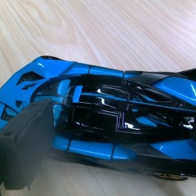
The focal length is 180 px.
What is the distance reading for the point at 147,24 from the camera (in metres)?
0.188

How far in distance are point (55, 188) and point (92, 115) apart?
5.2 cm

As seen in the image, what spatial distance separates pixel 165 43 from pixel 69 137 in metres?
0.134

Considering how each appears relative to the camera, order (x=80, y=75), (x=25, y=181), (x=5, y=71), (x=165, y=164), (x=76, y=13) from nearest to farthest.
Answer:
1. (x=25, y=181)
2. (x=165, y=164)
3. (x=80, y=75)
4. (x=5, y=71)
5. (x=76, y=13)

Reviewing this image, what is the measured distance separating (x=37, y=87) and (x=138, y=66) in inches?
3.43

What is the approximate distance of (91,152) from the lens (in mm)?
96

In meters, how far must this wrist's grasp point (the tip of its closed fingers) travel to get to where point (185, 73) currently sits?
0.049

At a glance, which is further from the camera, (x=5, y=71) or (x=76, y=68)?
(x=5, y=71)

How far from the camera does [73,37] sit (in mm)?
180

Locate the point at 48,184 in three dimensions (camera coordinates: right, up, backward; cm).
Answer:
(-3.0, -5.3, -11.0)

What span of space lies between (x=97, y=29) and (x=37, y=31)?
0.202 feet

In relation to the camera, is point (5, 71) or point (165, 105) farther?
point (5, 71)

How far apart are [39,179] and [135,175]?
2.35 inches

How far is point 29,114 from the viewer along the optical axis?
7.5 cm

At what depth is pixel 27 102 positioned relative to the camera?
0.111 metres

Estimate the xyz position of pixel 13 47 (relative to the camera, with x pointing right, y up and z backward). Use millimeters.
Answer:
(-81, 49, -175)

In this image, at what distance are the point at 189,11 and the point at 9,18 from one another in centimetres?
20.4

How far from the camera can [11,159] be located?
63mm

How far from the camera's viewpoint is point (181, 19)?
19.2cm

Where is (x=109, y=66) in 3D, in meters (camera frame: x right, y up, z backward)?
(0.010, 0.028, -0.158)

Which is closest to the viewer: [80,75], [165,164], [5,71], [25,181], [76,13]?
[25,181]

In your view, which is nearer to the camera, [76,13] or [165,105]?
[165,105]

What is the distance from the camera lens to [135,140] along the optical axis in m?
0.095

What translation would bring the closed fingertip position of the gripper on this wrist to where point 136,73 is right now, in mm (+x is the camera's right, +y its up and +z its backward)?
(12, 23, -8)

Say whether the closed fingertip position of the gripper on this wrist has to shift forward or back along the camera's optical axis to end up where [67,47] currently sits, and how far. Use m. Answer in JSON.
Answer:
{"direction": "forward", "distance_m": 0.061}

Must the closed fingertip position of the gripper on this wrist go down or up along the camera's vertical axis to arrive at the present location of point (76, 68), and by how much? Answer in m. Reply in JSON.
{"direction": "up", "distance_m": 0.027}

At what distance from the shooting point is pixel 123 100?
3.91 inches
